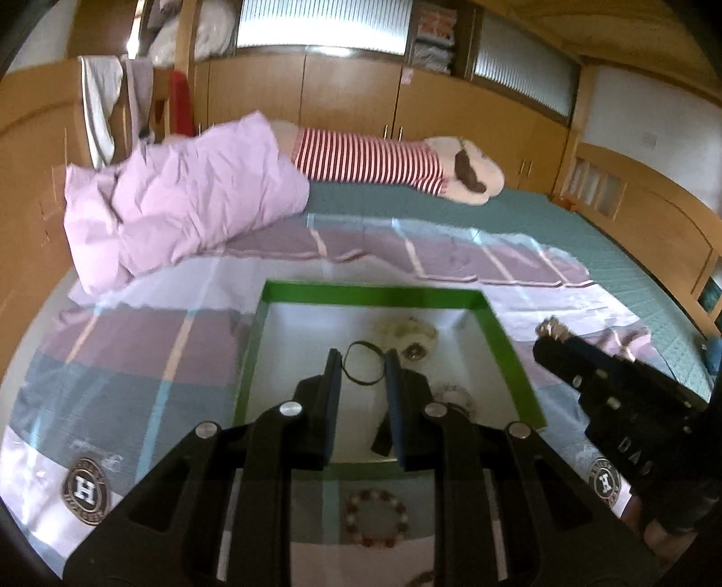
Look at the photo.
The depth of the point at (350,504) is 188 millimetres.
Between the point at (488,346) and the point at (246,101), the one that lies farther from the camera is the point at (246,101).
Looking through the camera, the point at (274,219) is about 553 millimetres away.
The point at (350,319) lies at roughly 347 millimetres from the camera.
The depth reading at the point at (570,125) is 1032 millimetres.
